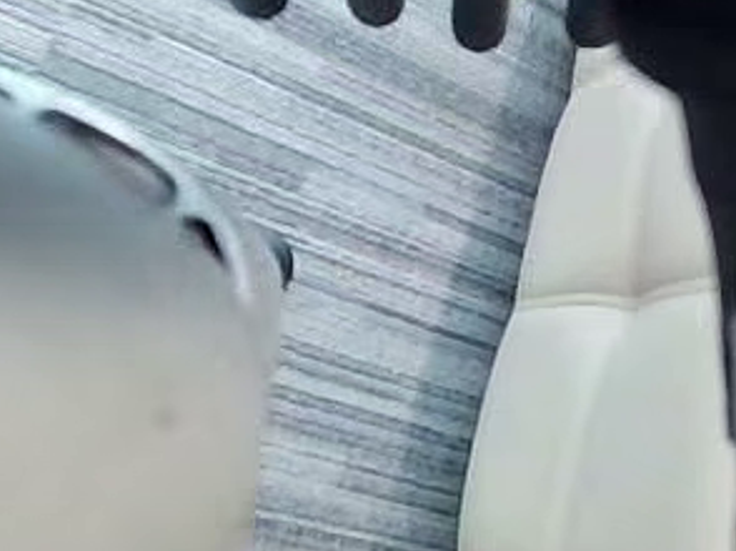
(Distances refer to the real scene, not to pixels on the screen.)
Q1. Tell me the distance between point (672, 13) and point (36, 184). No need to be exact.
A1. About 8 centimeters.

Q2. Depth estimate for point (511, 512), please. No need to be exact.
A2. About 55 centimeters.

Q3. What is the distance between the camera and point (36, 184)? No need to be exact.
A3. About 10 centimeters.

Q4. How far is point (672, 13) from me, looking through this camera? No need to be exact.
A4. About 5 centimeters.

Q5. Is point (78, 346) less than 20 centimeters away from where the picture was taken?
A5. Yes.

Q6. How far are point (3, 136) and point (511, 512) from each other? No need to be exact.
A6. About 51 centimeters.

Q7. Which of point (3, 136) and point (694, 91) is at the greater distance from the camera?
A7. Point (3, 136).

